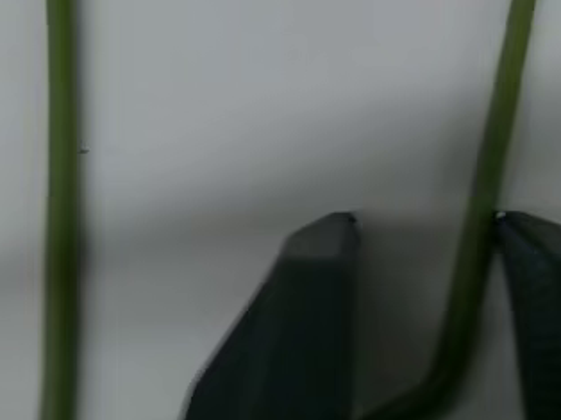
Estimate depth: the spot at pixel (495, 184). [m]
0.10 metres.
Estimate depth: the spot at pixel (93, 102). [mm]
111 millimetres.
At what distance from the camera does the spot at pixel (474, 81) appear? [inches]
4 inches.
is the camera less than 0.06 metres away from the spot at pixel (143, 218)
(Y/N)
N.
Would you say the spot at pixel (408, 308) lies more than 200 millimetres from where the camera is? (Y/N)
N.
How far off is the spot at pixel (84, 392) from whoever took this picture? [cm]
10 centimetres.
